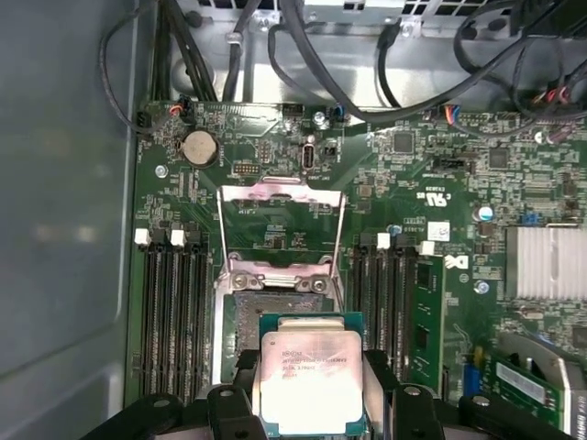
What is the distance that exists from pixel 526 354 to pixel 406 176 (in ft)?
0.36

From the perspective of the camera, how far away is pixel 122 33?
0.662ft

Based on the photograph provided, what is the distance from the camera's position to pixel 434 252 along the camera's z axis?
21.7 cm

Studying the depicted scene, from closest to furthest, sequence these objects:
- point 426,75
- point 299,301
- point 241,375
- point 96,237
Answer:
point 241,375 < point 96,237 < point 299,301 < point 426,75

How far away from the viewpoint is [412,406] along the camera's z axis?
10.0 centimetres

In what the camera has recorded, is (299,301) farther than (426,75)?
No

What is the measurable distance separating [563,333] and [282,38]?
0.25 metres

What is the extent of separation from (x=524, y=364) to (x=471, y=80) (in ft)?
0.50

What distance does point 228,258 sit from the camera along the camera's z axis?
217 mm

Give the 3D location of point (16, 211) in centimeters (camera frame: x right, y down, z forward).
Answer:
(-9.9, -0.5, 12.9)

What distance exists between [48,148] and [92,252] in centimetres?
5.9

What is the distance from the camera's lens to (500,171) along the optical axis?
0.22 meters

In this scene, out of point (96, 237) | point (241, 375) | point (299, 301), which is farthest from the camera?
point (299, 301)

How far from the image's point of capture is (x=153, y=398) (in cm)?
10.7

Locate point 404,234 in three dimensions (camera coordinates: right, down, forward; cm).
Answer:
(6.3, 0.6, 20.1)

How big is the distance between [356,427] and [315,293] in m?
0.07

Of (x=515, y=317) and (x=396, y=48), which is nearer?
(x=515, y=317)

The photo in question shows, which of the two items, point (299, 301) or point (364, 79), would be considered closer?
point (299, 301)

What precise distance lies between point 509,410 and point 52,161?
7.21 inches

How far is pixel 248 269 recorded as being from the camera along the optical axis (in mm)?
214

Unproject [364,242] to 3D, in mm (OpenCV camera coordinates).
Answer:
(43, 11, 216)

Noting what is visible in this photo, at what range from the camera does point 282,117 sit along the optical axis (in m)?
0.22

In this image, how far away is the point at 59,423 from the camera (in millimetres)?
162
